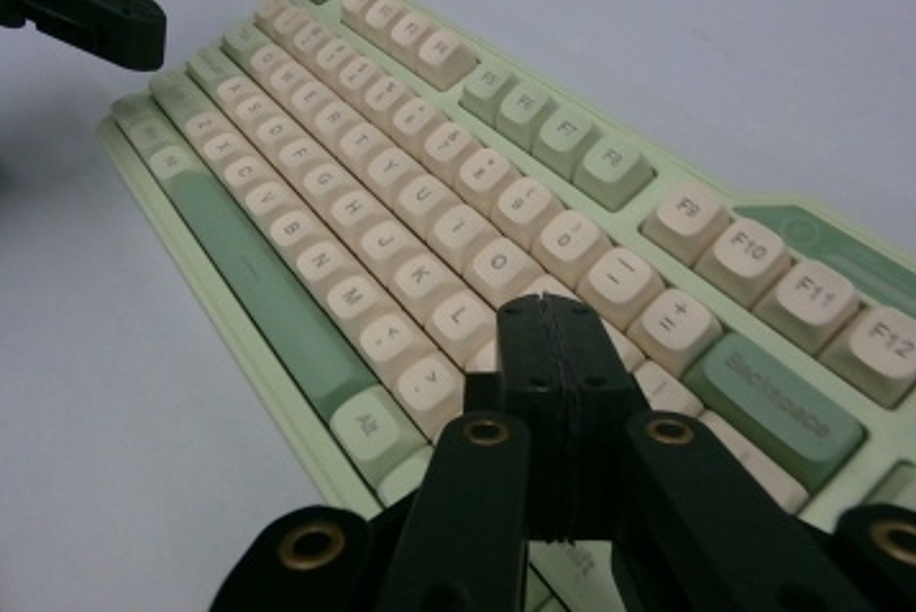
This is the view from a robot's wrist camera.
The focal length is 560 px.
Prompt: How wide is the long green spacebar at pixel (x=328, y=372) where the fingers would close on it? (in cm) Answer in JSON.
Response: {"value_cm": 1.7}

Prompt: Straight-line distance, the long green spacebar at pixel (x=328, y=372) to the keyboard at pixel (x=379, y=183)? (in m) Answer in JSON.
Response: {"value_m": 0.068}

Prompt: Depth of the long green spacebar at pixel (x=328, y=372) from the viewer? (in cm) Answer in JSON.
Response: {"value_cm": 15.4}

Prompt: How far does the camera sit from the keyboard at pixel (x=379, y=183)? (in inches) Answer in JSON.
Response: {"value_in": 7.3}

